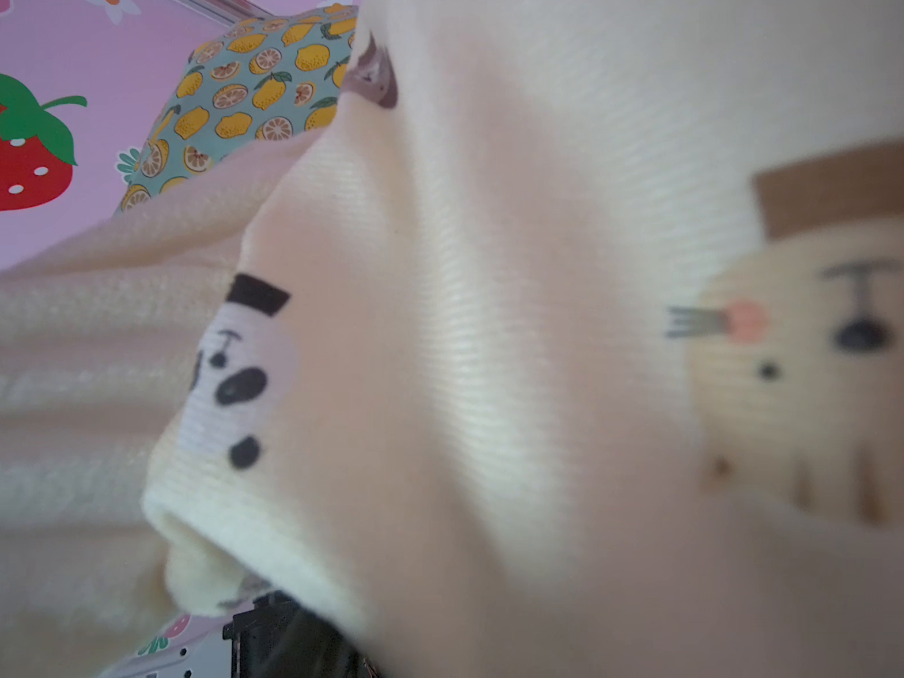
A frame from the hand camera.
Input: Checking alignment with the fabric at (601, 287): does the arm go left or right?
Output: Right
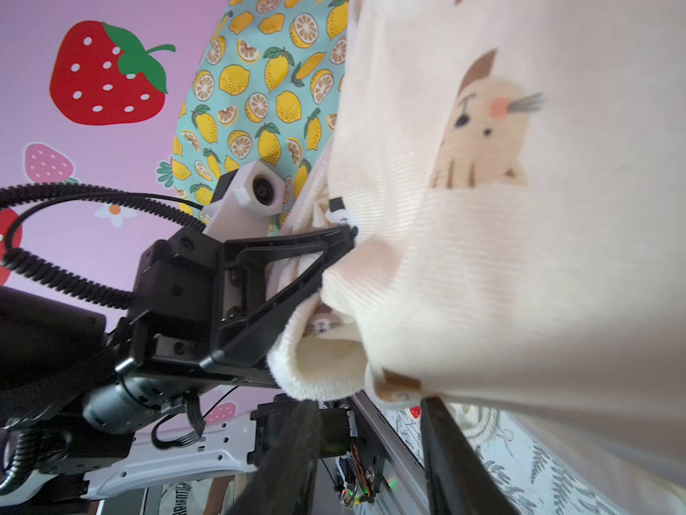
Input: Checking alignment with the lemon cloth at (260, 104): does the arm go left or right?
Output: Left
